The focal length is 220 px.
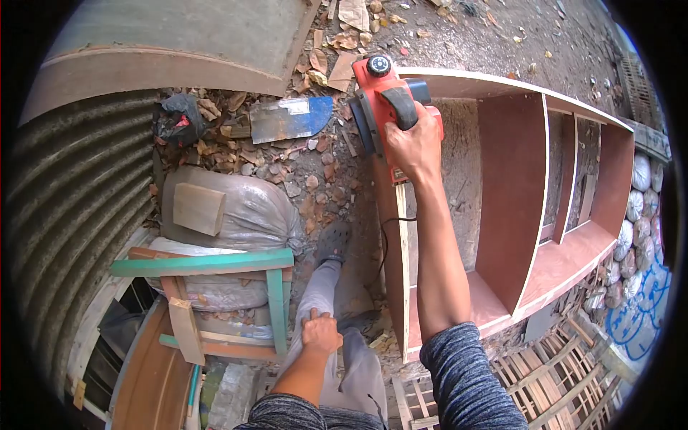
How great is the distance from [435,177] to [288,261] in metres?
0.54

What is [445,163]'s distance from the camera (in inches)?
33.97

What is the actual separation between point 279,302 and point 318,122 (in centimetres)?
69.0

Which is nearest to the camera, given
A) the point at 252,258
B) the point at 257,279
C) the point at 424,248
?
the point at 424,248

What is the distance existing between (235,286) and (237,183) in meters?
0.41

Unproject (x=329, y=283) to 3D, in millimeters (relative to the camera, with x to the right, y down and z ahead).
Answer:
(-44, 244, 792)

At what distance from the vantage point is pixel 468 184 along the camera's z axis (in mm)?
905

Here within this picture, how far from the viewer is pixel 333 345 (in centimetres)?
48.1

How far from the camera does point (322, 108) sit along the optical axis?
0.74 metres

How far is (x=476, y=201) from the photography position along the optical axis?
943mm

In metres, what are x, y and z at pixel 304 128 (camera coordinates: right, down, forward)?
(-0.138, -0.333, 0.767)

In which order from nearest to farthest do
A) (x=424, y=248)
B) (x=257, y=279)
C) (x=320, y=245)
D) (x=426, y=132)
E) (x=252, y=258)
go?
(x=426, y=132) < (x=424, y=248) < (x=252, y=258) < (x=257, y=279) < (x=320, y=245)

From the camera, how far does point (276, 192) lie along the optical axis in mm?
778

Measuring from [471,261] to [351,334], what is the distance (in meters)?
0.77

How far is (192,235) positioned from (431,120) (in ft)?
2.88

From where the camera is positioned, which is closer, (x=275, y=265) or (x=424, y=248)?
(x=424, y=248)

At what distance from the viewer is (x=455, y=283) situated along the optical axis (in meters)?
0.28

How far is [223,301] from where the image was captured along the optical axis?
80.8cm

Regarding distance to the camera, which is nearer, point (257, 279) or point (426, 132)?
point (426, 132)

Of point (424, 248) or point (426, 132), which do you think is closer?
point (426, 132)

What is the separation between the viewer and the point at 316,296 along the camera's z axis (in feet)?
2.20

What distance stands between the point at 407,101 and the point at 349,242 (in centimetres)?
79.1

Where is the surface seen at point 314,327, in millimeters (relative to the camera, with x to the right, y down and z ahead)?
(-67, 273, 494)
